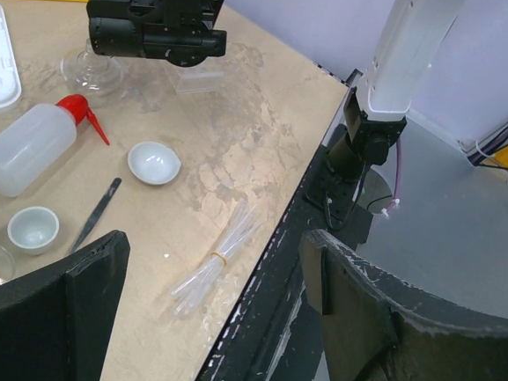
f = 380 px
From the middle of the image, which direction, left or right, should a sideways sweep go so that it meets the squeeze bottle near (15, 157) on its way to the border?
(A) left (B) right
A
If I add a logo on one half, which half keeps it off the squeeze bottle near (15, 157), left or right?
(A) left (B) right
B
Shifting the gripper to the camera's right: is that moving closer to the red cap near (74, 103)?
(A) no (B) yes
A
